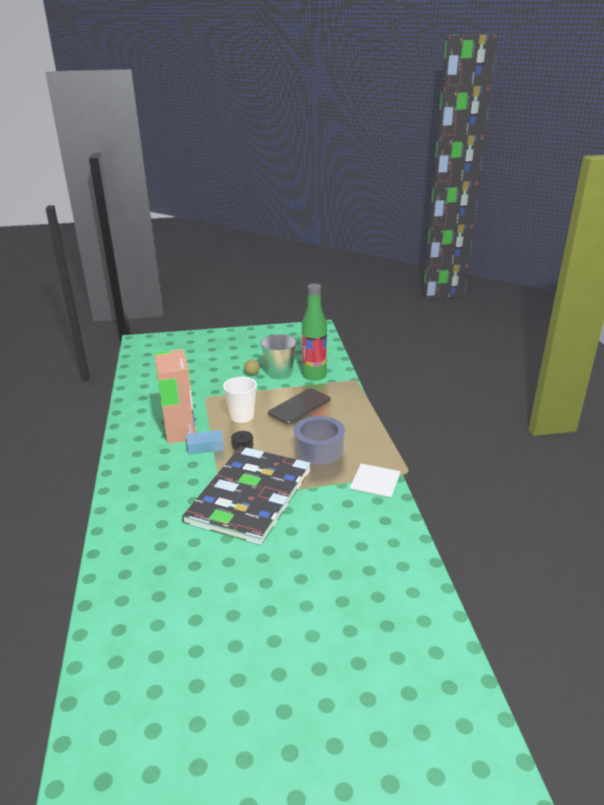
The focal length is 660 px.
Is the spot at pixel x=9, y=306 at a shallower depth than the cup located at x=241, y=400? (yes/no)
no
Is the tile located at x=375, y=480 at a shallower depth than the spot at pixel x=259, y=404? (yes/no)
yes
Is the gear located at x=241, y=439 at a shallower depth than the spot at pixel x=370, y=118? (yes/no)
yes
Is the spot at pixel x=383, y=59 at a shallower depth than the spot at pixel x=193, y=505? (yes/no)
no
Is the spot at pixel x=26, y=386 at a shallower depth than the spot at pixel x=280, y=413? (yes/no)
no
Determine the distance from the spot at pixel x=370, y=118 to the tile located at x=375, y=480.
roughly 11.9 feet
